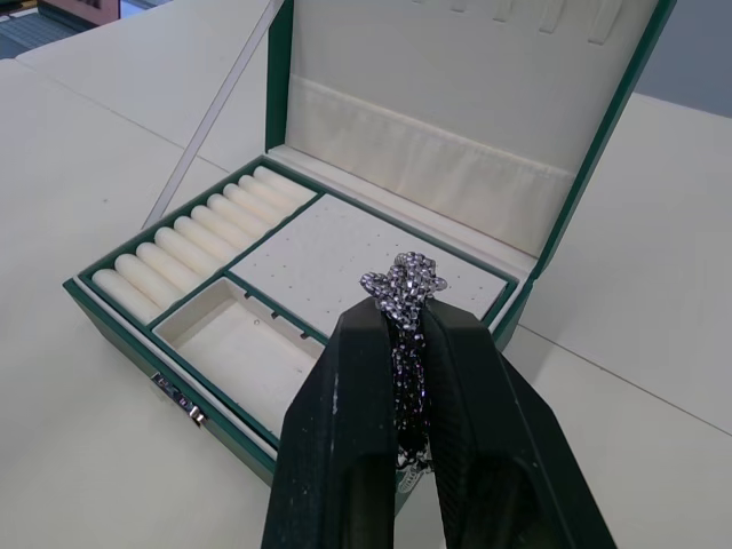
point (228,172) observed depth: 41.2 centimeters.
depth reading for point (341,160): 33.0 centimeters.
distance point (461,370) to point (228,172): 38.7 centimeters.
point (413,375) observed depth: 8.2 centimeters.
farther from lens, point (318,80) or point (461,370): Point (318,80).
